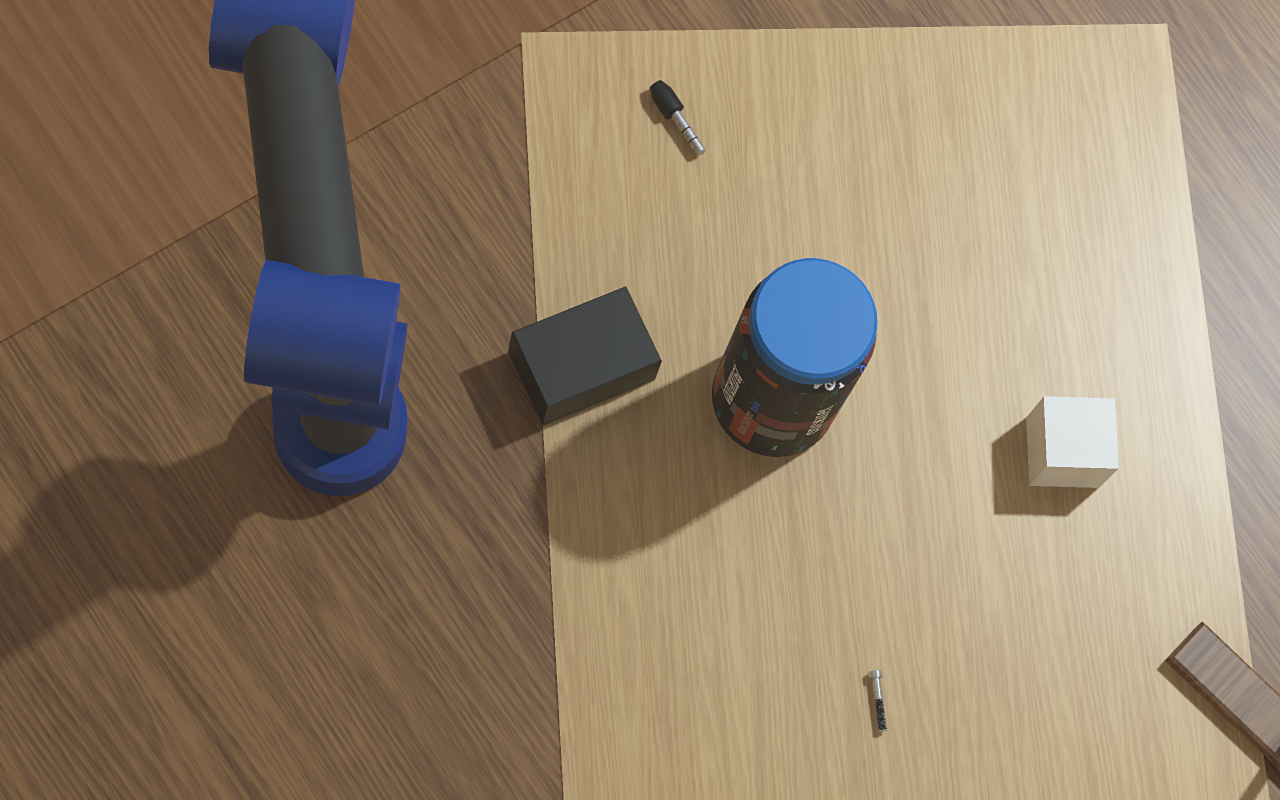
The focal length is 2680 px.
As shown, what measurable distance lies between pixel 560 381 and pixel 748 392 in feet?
0.368

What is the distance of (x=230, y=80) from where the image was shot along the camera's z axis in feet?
8.401

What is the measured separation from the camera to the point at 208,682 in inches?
57.49

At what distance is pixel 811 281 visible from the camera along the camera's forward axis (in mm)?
1408

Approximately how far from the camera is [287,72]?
1.251 m

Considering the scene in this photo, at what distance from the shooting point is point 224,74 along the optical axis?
2.562 meters

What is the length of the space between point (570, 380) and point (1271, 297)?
0.430 meters

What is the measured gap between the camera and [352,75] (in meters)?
2.575

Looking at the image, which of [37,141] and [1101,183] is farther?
[37,141]

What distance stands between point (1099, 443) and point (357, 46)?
1.253 metres

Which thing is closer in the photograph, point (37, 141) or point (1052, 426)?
point (1052, 426)

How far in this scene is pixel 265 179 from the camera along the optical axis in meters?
1.233

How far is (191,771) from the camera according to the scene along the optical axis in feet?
4.741

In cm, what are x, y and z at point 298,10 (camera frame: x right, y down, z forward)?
(-16.1, -18.4, 126.2)

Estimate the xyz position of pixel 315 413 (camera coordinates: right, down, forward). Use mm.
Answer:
(-167, 7, 1380)

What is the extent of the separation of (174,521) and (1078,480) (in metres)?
0.512

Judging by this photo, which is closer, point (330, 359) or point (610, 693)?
point (330, 359)
